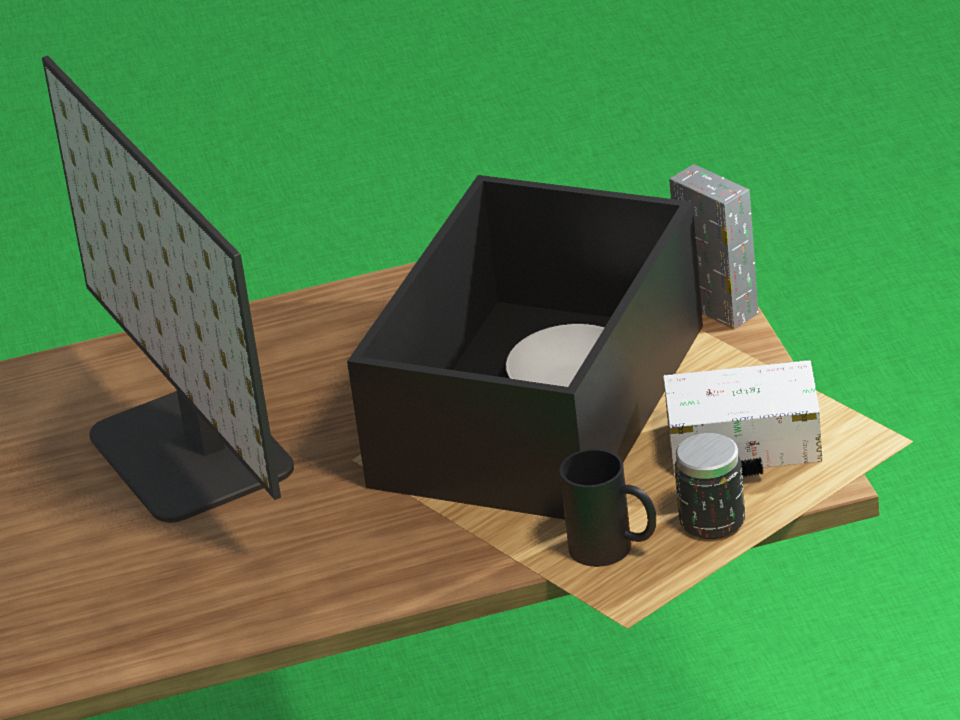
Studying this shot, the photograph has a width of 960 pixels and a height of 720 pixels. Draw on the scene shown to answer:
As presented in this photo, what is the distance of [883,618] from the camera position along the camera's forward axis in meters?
4.986

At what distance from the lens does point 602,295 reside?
433.9 cm

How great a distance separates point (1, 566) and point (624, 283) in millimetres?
784

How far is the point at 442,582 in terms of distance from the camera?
398.5cm

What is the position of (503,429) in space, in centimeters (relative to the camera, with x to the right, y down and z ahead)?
(2.5, 7.4, 401.1)

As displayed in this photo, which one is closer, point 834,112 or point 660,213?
point 660,213

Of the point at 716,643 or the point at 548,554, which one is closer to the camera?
the point at 548,554

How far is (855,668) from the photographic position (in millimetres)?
4908

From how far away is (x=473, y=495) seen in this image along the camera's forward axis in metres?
4.081

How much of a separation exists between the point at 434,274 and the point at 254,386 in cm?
37.6

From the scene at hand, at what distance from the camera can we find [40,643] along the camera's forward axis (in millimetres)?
3970

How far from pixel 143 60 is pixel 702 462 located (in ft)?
8.721

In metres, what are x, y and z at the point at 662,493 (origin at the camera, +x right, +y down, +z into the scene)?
(0.197, 0.144, 4.072)

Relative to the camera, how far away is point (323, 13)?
6.478 meters

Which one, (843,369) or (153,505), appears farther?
(843,369)

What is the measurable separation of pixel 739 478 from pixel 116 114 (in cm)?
251.7

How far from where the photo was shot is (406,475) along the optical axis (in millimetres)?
4101
